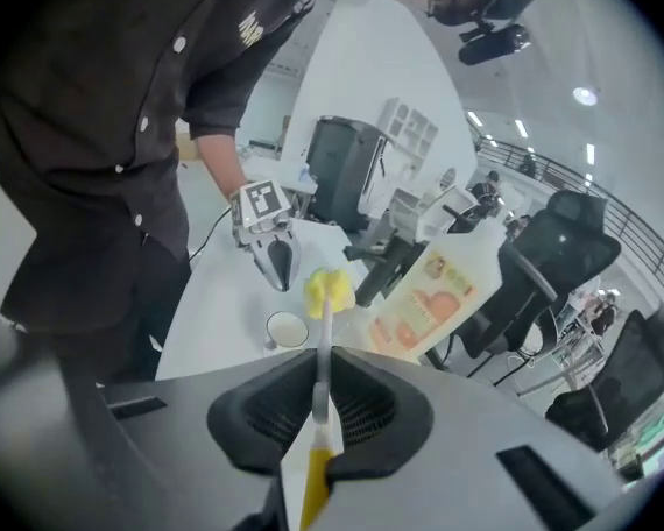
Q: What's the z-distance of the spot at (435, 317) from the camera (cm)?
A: about 20.3 cm
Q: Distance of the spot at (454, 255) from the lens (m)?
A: about 0.185 m
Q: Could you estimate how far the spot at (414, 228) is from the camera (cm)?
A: about 125.5 cm
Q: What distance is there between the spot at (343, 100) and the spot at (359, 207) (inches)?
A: about 63.8 in
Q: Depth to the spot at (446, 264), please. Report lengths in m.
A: about 0.193 m
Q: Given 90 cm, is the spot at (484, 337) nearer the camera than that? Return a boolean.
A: true
